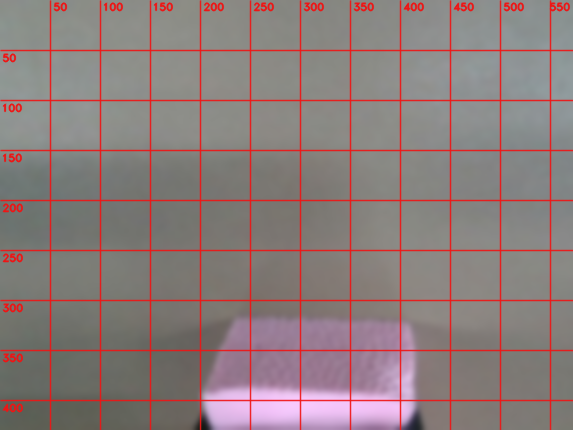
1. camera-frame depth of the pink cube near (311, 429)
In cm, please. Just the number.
13.2
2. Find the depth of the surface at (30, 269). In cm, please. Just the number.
19.9
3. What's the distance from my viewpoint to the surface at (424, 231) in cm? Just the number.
18.4
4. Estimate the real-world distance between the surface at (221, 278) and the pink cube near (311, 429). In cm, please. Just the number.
7.4
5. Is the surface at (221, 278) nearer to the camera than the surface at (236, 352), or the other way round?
surface at (236, 352)
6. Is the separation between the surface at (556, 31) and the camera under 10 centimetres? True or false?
false
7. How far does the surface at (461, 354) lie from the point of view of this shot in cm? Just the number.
18.9
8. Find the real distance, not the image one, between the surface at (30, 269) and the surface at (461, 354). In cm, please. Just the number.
15.5
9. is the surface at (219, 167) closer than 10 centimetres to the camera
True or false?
false
